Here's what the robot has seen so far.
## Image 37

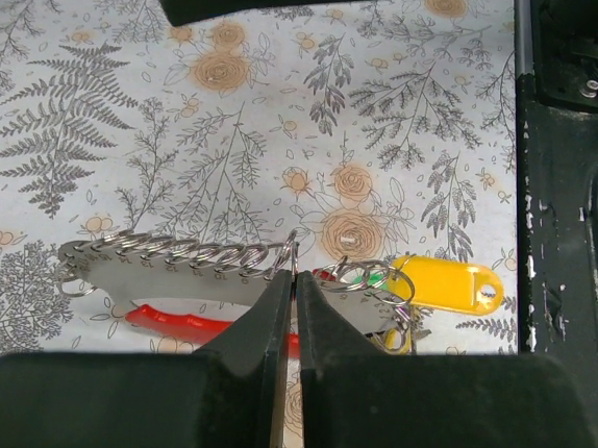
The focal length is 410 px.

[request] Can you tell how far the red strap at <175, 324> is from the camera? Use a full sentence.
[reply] Seen from the camera, the red strap at <175, 324> lies at a depth of 8.2 inches.
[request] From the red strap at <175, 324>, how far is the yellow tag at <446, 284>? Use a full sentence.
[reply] distance from the red strap at <175, 324> to the yellow tag at <446, 284> is roughly 5.2 inches
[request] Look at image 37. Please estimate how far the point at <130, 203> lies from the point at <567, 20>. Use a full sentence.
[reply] As the crow flies, the point at <130, 203> to the point at <567, 20> is 14.7 inches.
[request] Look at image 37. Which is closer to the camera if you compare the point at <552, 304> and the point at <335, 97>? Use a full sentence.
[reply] Between the point at <552, 304> and the point at <335, 97>, the one closer to the camera is the point at <552, 304>.
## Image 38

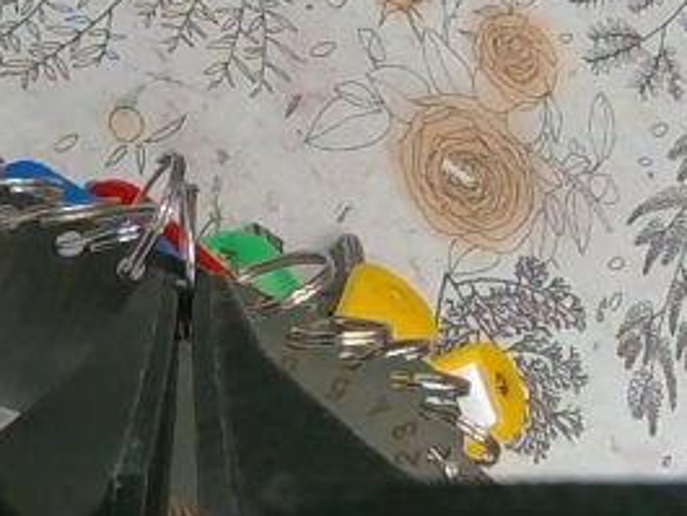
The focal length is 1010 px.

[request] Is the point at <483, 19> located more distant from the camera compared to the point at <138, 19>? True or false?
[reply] True
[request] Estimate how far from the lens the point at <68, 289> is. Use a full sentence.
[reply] The z-distance from the camera to the point at <68, 289> is 5.8 inches.
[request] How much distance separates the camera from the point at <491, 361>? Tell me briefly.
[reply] The depth of the point at <491, 361> is 9.3 inches.
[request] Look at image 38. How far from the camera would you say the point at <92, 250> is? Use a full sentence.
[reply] The camera's distance to the point at <92, 250> comes out to 5.7 inches.
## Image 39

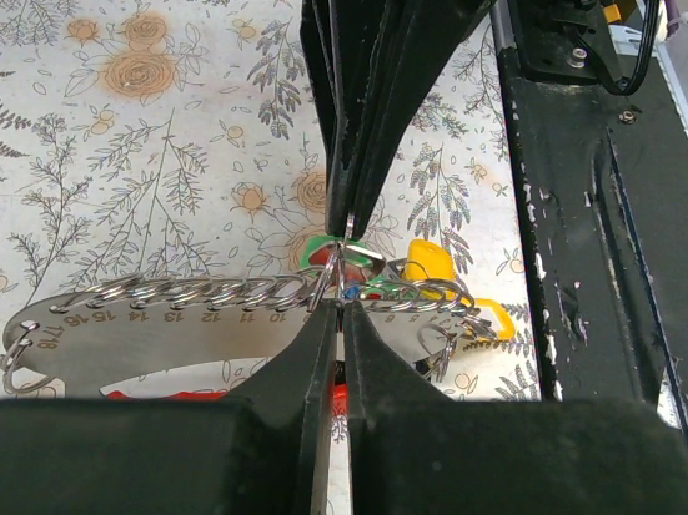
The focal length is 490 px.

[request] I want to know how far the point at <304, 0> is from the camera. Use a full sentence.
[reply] The z-distance from the camera to the point at <304, 0> is 6.4 inches.
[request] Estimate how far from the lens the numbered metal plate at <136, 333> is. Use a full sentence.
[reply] Along the camera's viewing axis, the numbered metal plate at <136, 333> is 5.8 inches out.
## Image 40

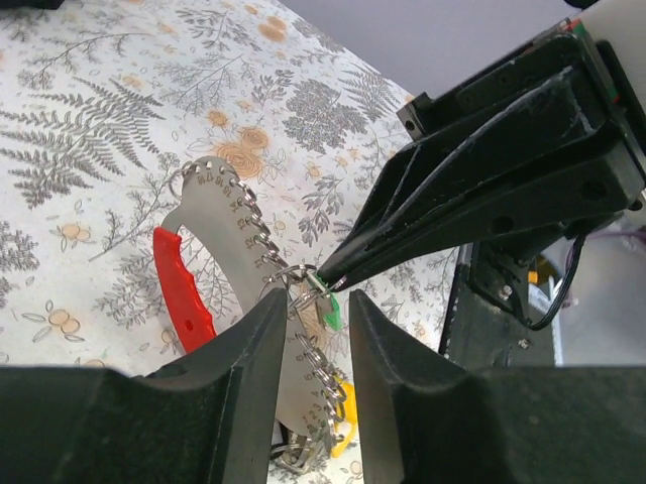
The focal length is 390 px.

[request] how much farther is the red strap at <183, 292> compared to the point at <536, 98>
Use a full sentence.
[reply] In this image, the red strap at <183, 292> is behind the point at <536, 98> by roughly 3.4 inches.
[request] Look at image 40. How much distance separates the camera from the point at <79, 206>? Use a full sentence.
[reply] From the lens, the point at <79, 206> is about 10.1 inches away.
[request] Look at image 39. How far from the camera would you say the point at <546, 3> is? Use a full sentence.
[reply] In camera coordinates, the point at <546, 3> has a depth of 13.8 inches.
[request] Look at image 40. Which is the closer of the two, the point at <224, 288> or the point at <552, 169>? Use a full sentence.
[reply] Checking the point at <224, 288> against the point at <552, 169>, the one with less depth is the point at <552, 169>.
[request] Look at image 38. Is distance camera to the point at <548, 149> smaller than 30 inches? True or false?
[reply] True
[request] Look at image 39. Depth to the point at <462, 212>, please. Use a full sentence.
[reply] The point at <462, 212> has a depth from the camera of 10.8 inches.
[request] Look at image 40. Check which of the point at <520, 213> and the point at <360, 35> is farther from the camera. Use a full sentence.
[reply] Of the point at <520, 213> and the point at <360, 35>, the one with the larger depth is the point at <360, 35>.
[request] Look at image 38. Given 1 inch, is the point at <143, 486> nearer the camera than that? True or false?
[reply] False
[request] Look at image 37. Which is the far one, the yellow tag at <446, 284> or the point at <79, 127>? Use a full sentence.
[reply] Comparing the yellow tag at <446, 284> with the point at <79, 127>, the object at greater depth is the point at <79, 127>.
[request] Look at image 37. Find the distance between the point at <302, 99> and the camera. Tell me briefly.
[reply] The point at <302, 99> is at a depth of 12.2 inches.
